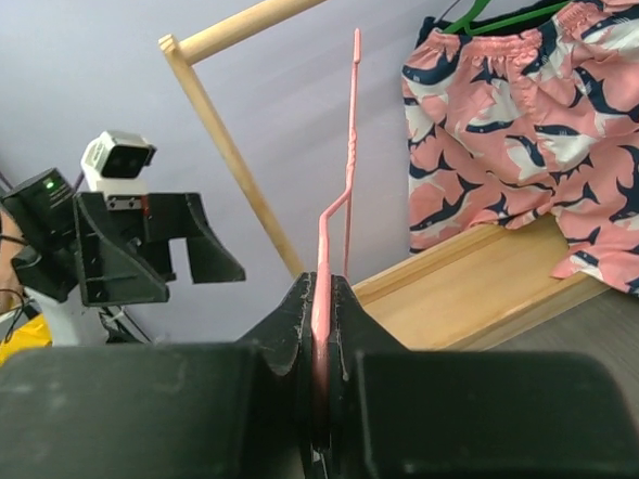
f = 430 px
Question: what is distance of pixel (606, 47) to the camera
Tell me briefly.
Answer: The camera is separated from pixel (606, 47) by 19.5 in.

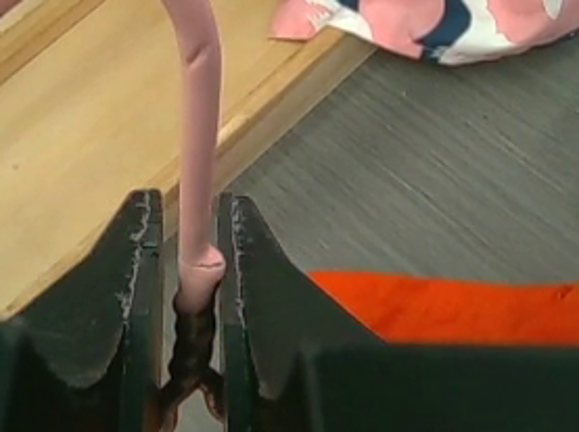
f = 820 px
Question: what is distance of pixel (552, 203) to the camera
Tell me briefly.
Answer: The camera is separated from pixel (552, 203) by 22.3 in.

